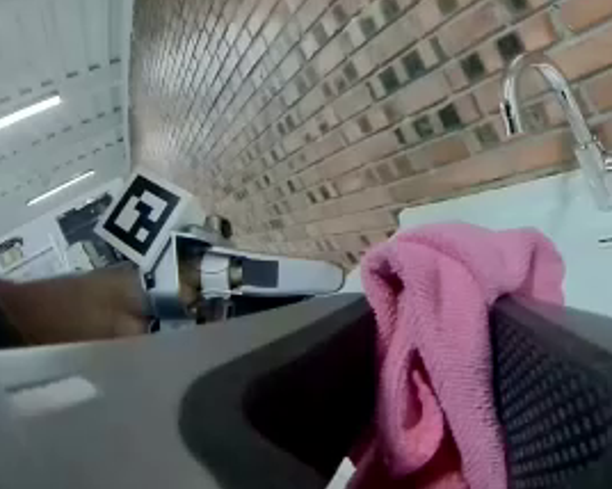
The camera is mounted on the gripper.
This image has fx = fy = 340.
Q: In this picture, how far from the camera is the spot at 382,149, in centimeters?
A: 76.4
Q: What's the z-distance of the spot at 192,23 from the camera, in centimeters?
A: 123.9
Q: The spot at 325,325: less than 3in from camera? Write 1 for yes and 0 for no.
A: 0
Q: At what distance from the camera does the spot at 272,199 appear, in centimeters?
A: 146.3
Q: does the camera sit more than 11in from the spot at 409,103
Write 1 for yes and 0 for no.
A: 1
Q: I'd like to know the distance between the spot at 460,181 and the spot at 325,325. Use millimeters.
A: 632
